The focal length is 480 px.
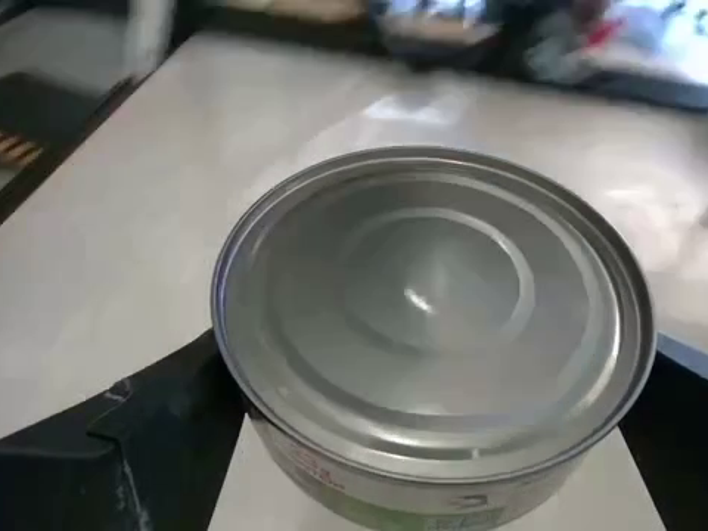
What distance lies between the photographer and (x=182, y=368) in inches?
3.19

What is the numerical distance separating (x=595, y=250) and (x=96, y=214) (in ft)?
1.052

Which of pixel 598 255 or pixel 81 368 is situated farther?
pixel 81 368

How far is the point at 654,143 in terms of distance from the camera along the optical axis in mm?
473

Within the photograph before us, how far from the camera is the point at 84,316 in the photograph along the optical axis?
27.0 cm

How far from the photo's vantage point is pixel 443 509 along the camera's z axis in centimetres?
7.8

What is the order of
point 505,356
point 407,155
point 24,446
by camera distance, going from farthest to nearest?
point 407,155
point 505,356
point 24,446

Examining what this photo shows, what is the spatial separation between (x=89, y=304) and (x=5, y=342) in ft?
0.134

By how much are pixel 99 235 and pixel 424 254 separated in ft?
0.913

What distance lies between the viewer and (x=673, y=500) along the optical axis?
0.079 metres

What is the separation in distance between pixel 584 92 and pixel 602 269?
1.793 feet

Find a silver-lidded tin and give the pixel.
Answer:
[428,319]

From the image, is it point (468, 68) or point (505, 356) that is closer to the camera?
point (505, 356)

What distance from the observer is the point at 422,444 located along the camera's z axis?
7.5 centimetres

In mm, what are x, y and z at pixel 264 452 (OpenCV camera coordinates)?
(-40, 86, 225)

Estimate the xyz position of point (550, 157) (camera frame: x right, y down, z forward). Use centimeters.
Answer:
(18.4, -10.1, 43.5)

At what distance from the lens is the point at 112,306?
0.910 feet

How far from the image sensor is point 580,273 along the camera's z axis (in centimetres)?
9.3
